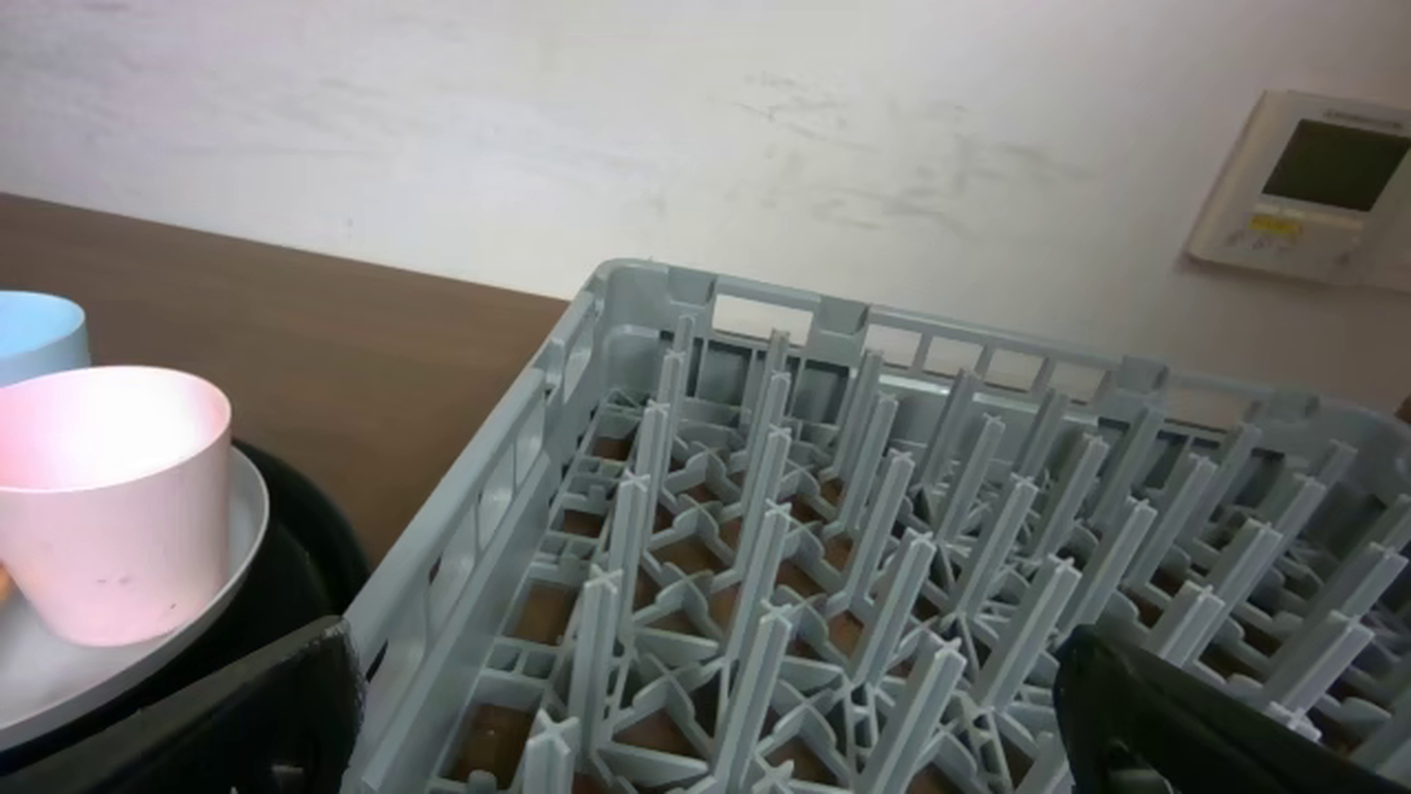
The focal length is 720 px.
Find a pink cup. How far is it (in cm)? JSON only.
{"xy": [115, 431], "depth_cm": 27.7}
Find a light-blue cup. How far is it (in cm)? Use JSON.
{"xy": [40, 318], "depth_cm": 29.4}
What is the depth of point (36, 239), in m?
0.572
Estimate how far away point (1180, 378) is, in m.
0.440
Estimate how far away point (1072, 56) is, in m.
0.507
